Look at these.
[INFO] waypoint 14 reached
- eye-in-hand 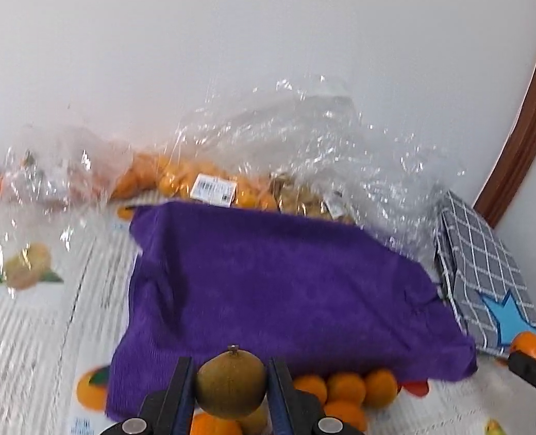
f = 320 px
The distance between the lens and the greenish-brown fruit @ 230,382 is 10 cm.
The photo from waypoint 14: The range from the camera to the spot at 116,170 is 36 cm.
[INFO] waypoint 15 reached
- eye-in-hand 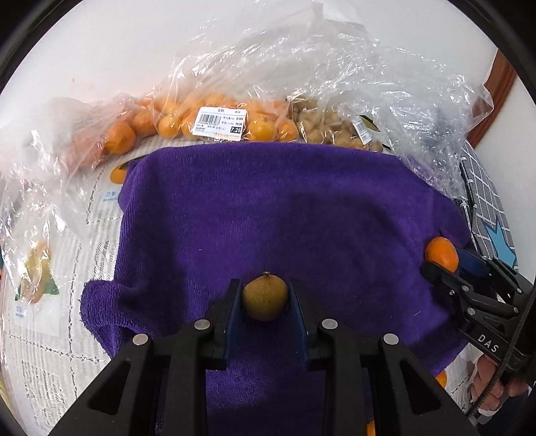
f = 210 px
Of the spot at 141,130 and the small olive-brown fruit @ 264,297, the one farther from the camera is the spot at 141,130.
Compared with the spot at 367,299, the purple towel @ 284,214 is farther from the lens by 3 cm.
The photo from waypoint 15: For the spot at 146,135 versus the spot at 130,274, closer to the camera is the spot at 130,274.
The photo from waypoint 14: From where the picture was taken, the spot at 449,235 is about 46 cm away.
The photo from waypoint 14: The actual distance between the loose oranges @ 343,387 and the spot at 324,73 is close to 44 cm.
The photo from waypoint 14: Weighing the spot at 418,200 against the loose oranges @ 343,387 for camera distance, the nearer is the loose oranges @ 343,387.
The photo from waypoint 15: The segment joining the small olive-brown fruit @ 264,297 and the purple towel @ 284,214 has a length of 8 cm.
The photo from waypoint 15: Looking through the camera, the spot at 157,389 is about 5 cm away.
